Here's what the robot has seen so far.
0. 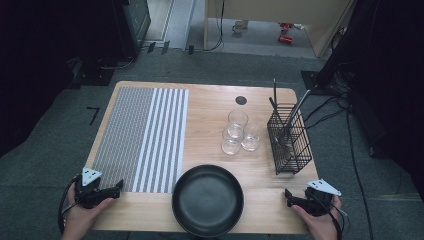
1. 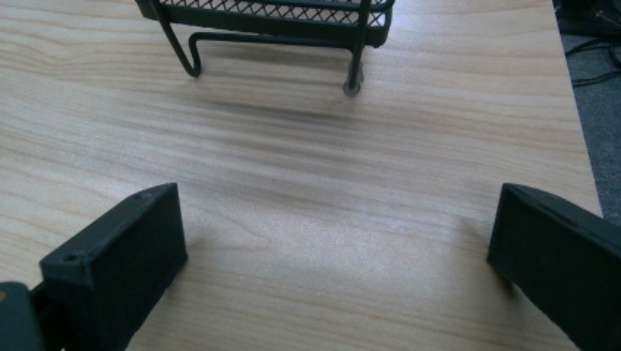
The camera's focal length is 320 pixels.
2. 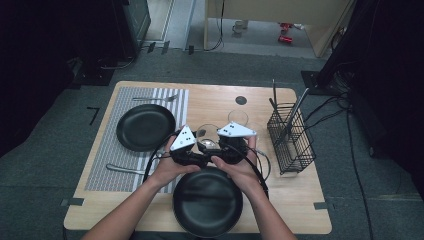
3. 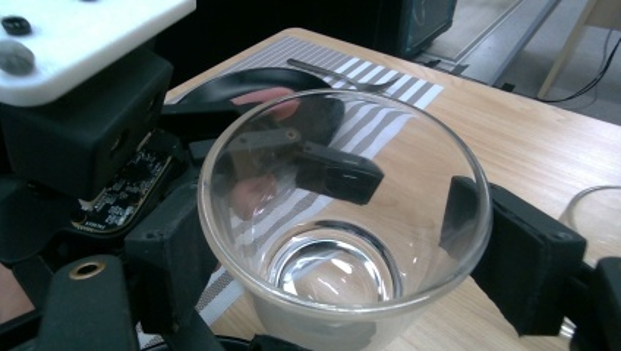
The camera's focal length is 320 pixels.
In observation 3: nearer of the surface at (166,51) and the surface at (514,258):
the surface at (514,258)
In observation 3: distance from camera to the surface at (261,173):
0.113 m
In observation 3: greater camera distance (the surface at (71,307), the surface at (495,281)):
the surface at (495,281)
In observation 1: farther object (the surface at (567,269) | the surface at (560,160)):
the surface at (560,160)
